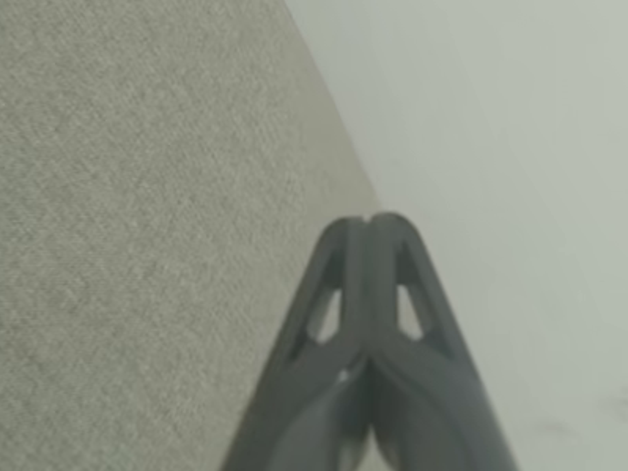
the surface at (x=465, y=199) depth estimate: 75.1 centimetres.
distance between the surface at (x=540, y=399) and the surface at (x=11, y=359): 81.9 centimetres.
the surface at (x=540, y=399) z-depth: 92.4 centimetres.
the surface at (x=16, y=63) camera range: 22.1 centimetres.
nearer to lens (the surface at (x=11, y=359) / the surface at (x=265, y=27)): The surface at (x=11, y=359).
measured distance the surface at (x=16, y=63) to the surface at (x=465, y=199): 57.8 centimetres.
